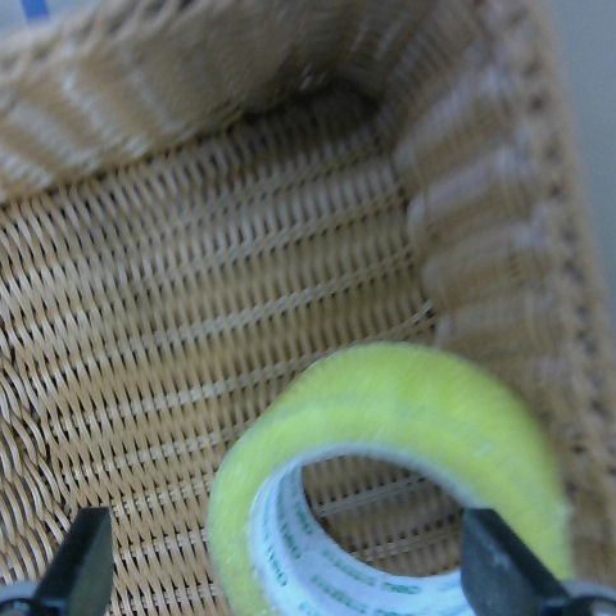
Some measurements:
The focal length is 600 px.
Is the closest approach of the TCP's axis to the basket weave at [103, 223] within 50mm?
No.
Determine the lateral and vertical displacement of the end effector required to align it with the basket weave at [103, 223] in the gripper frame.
Left 69mm and up 83mm.
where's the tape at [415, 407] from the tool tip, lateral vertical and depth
Right 41mm, up 26mm and forward 24mm.
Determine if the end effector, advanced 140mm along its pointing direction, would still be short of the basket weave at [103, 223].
No.
